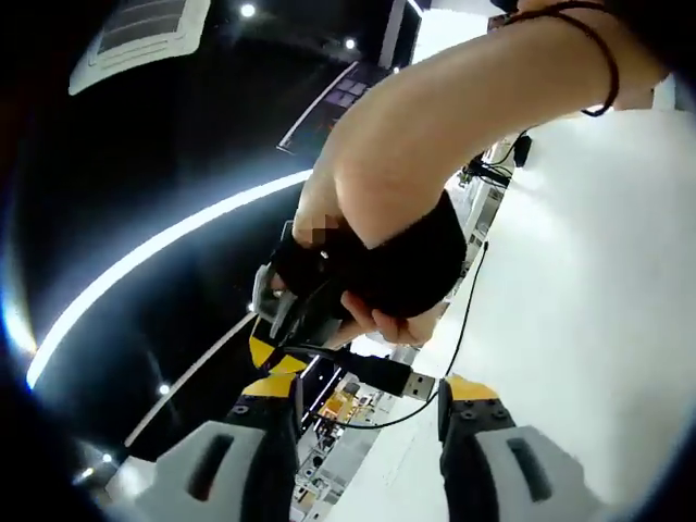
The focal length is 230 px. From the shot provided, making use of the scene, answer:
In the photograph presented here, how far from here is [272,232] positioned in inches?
113.13

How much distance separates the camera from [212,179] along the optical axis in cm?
178.5

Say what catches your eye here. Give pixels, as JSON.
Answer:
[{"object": "white table", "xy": [597, 283]}, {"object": "cable", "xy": [468, 310]}]

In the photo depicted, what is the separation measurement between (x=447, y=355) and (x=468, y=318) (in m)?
0.111

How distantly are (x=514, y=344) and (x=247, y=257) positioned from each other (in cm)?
293.8

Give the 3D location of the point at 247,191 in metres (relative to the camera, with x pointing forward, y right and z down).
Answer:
(1.760, -1.052, -0.672)

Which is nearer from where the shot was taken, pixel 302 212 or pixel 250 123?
pixel 302 212

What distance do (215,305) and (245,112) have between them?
225.0 cm

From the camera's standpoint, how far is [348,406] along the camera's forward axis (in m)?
2.296

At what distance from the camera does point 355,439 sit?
3.844 ft

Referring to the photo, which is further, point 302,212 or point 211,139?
point 211,139

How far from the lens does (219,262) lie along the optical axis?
2.241 meters

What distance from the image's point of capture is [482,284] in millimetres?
521

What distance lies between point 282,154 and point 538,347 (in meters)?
2.950

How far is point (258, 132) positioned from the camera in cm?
199.4

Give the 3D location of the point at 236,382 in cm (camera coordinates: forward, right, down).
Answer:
(308.8, -220.3, 195.3)

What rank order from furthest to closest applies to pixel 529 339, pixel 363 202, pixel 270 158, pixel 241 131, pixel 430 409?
1. pixel 270 158
2. pixel 241 131
3. pixel 430 409
4. pixel 529 339
5. pixel 363 202

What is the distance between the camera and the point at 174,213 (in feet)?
5.074
